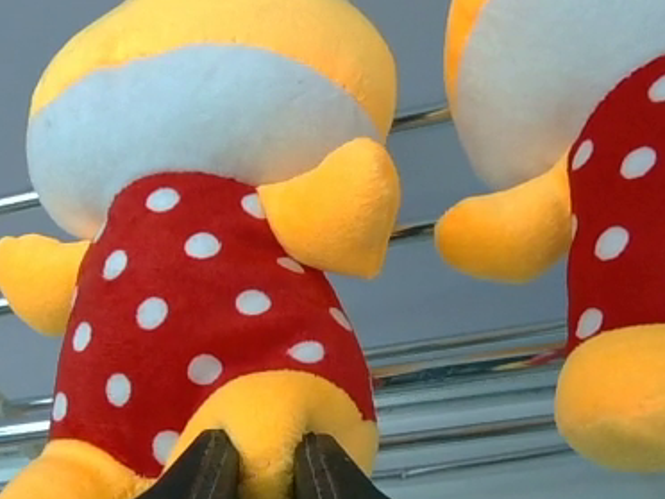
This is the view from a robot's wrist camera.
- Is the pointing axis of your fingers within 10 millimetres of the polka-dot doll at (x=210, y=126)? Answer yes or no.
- No
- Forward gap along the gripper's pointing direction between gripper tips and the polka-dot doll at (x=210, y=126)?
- Approximately 77 millimetres
